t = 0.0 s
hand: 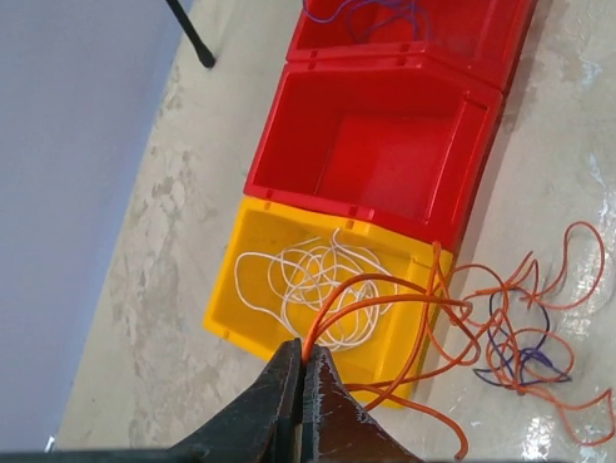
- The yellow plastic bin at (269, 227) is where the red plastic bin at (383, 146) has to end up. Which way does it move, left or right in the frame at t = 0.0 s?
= left
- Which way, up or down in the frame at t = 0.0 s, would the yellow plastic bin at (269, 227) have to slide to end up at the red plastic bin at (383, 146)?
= up
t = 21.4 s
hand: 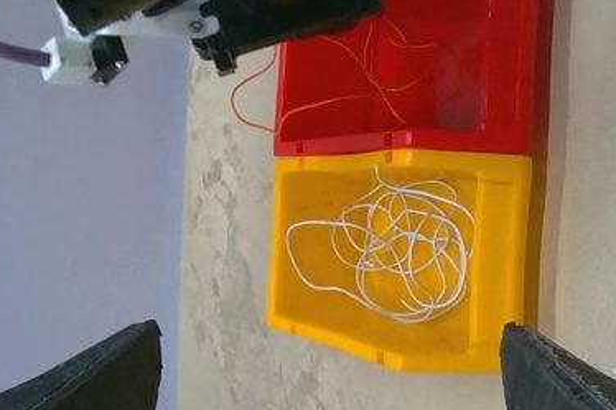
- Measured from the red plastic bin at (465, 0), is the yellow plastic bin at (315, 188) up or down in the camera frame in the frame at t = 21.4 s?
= down
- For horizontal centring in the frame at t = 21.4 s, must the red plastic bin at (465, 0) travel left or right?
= left
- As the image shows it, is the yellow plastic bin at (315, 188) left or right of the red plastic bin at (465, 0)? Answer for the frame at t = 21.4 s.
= left
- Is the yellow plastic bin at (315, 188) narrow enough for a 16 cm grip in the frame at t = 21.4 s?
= Yep
